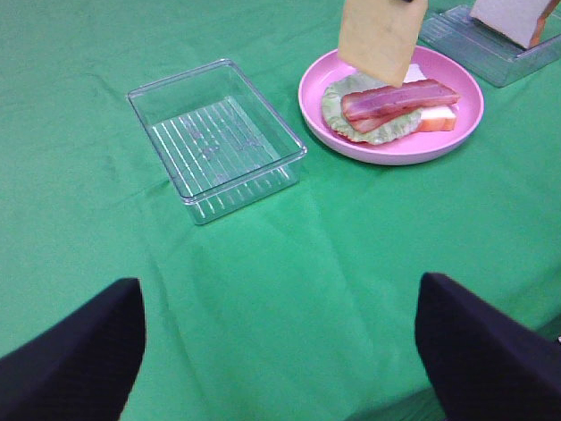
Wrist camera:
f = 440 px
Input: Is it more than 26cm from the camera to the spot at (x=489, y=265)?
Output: yes
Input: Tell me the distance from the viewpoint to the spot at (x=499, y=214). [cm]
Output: I'd say 43.6cm.
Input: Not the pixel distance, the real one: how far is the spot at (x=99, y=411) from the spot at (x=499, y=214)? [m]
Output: About 0.426m.
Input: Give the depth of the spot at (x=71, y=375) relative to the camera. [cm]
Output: Somewhere near 8.3cm.
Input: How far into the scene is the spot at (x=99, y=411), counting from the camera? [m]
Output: I'd estimate 0.095m.
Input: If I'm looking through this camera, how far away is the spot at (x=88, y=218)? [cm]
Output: The spot at (x=88, y=218) sits about 45.1cm away.
